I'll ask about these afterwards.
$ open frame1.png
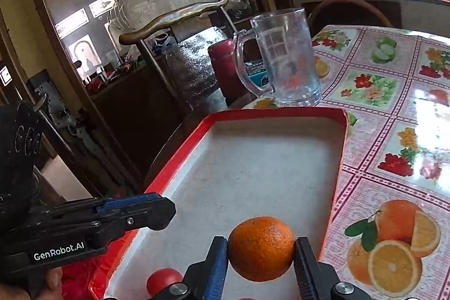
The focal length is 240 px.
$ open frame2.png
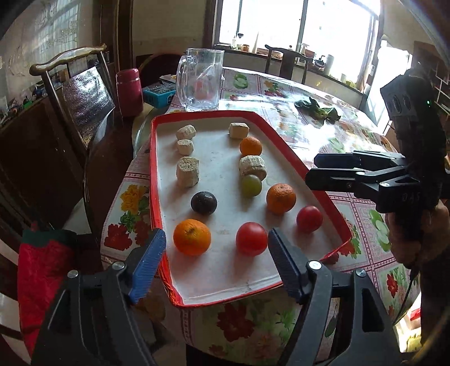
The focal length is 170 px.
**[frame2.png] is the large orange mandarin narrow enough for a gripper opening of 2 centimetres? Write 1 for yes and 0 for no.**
0

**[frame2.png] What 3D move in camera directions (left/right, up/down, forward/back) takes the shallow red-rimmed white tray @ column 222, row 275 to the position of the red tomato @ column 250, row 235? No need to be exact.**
3 centimetres to the right, then 4 centimetres up, then 0 centimetres forward

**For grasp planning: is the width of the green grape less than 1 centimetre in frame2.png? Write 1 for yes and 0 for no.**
0

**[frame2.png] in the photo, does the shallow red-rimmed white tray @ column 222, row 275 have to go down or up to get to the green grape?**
up

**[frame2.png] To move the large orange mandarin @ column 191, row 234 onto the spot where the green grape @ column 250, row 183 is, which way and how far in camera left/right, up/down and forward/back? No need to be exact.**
6 centimetres to the right, then 4 centimetres up, then 6 centimetres forward

